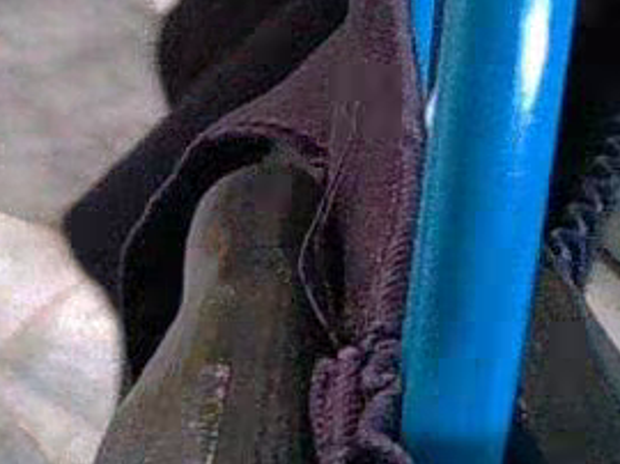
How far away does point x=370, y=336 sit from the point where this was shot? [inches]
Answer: 2.5 inches
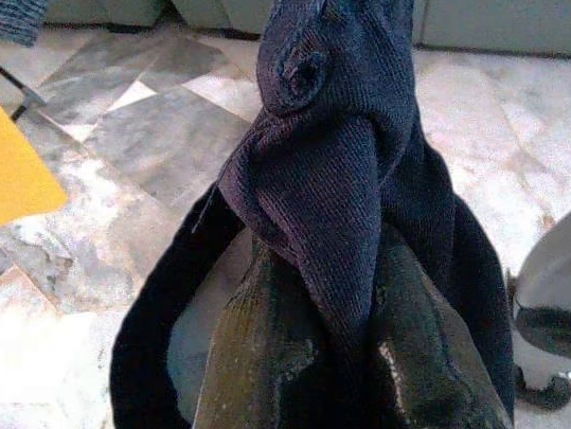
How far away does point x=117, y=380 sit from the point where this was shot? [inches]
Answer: 4.7 inches
